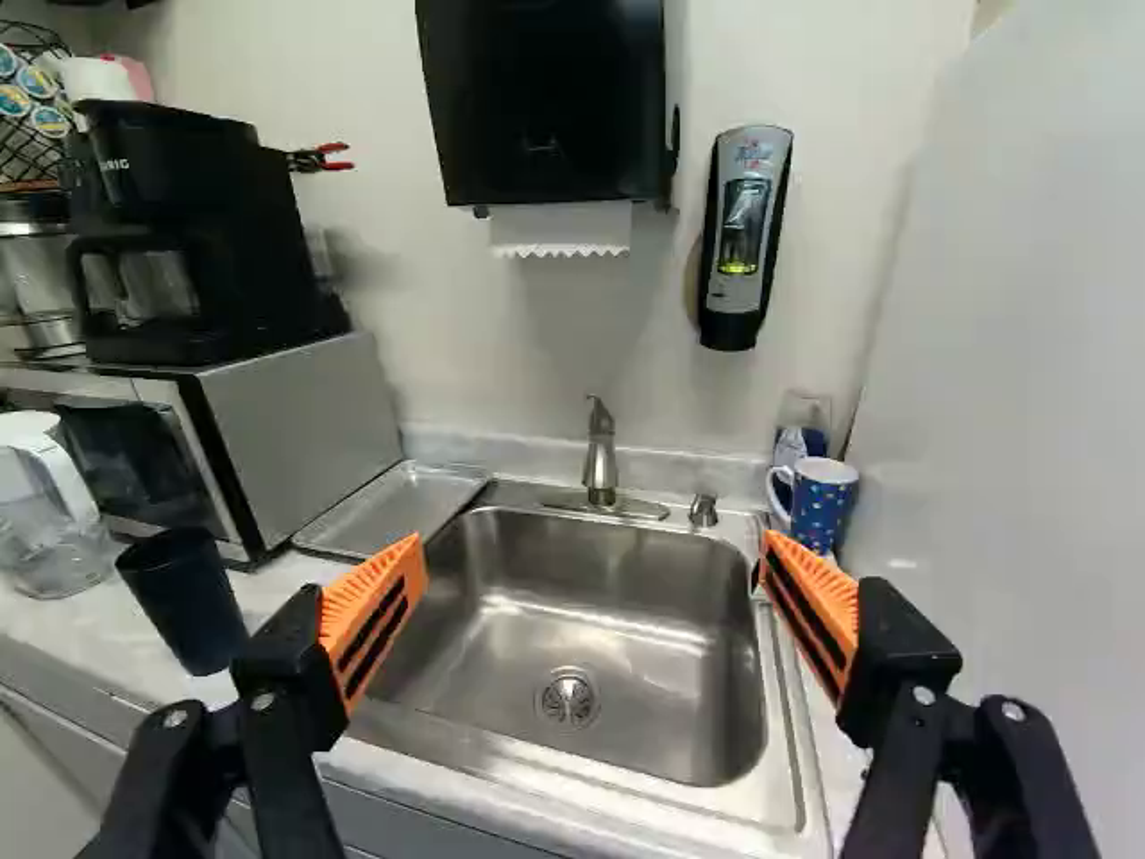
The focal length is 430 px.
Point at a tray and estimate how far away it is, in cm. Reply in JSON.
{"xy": [389, 505], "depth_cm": 86.3}
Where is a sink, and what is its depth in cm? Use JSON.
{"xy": [682, 680], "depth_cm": 71.7}
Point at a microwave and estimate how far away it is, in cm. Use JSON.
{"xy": [312, 430], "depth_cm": 74.4}
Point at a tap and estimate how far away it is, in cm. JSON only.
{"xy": [602, 459], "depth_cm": 80.5}
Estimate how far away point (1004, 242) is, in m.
0.361
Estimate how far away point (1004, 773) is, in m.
0.090
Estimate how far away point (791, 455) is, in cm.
73.0
